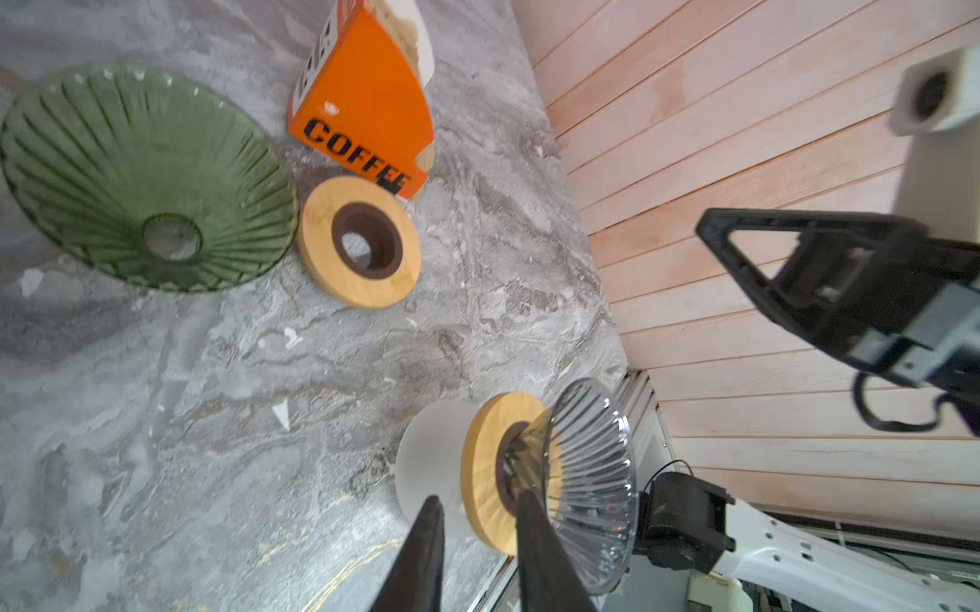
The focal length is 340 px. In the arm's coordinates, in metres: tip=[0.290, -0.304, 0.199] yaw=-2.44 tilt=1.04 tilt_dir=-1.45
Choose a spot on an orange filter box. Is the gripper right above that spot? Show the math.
Orange filter box: at (359, 107)
Spot straight below the gripper: (276, 474)
Gap right in the image ≈ -0.005 m (as if seen from straight overhead; perspective puts the point's pixel right of the landing spot)
Gap up in the image ≈ 0.231 m
Image right, in the arm's axes = (cos(yaw), sin(yaw)) = (cos(-2.44), sin(-2.44)) = (-0.764, -0.645)
Image up, in the arm's axes = (-sin(yaw), cos(yaw)) = (0.645, -0.764)
Move = gap right · image right + gap up · image up = -0.005 · (-0.764, -0.645) + 0.231 · (0.645, -0.764) = (0.153, -0.173) m
New position = tip + move = (0.290, -0.304) + (0.153, -0.173) = (0.443, -0.477) m
Length of the move = √(0.153² + (-0.173)²) = 0.231 m
Lined up (within 0.02 m)? 0.231 ≥ 0.02, so no
